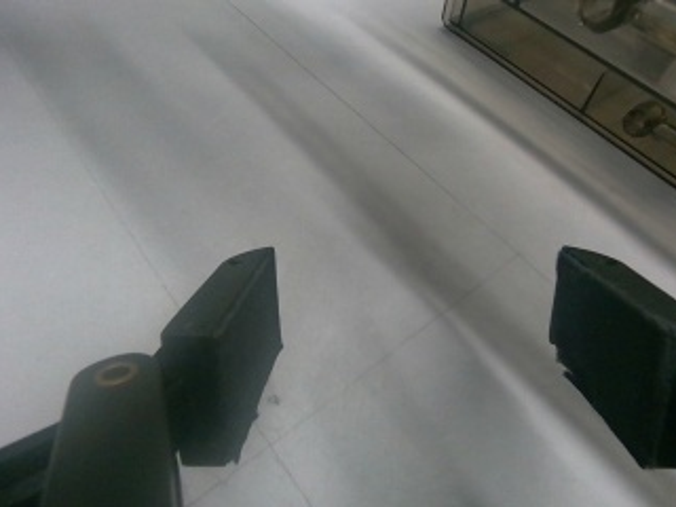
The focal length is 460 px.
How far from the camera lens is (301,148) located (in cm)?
16.7

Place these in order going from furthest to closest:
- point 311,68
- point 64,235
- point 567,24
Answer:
point 311,68 → point 567,24 → point 64,235

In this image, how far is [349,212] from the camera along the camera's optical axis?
15.2 centimetres

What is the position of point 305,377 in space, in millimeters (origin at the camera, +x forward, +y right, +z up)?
(120, -8, -32)

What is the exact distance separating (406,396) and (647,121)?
0.133 metres

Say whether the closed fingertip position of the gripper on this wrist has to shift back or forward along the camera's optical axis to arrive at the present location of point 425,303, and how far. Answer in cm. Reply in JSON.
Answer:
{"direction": "forward", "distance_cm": 2.2}

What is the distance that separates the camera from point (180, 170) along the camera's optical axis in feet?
0.522

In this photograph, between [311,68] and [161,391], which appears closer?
[161,391]

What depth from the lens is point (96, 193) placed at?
0.499 feet

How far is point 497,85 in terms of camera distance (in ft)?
0.636

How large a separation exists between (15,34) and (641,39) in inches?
9.50

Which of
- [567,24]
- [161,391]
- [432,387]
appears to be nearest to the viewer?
[161,391]

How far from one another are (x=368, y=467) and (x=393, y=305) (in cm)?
4.4

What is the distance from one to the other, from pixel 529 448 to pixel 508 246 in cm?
6.3

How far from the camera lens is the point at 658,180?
0.164 m

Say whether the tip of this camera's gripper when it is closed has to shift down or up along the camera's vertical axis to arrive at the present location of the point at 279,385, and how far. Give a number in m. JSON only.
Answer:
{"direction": "down", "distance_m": 0.027}

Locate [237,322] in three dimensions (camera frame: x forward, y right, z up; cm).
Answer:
(7.2, -1.5, -1.0)

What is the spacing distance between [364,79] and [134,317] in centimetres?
12.9

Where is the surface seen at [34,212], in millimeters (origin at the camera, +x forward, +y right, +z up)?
(147, -92, 13)

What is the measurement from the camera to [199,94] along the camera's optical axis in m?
0.182

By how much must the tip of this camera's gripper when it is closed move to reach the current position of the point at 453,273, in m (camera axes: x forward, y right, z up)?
(0.028, 0.018, 0.000)

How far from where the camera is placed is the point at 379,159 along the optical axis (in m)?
0.165

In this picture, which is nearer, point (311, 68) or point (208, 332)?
point (208, 332)

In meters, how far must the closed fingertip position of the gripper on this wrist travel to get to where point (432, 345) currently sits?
0.025

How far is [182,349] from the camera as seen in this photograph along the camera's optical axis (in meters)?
0.065

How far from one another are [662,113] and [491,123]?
60 millimetres

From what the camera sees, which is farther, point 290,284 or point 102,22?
point 102,22
